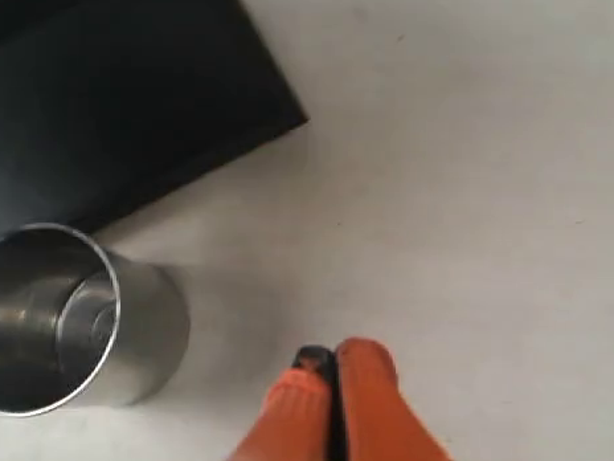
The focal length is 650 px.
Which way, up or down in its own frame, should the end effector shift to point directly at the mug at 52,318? The gripper should go down.
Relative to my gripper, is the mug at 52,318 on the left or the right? For the mug at 52,318, it's left.
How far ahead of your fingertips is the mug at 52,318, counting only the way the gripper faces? 22.0 cm from the fingertips.
